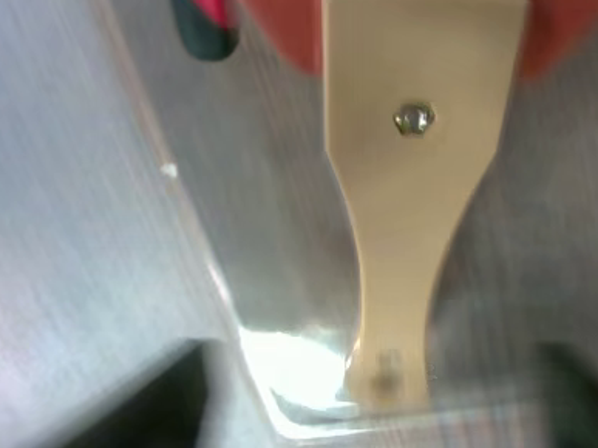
(1) Which way should the camera turn, right or left, for the metal screw at [414, 115] to leave the frame before whatever is at the centre of the current view does?
Solution: Left.
(2) Which way should the gripper drift, right or left, to steer clear of the tan handle?
Solution: Left.
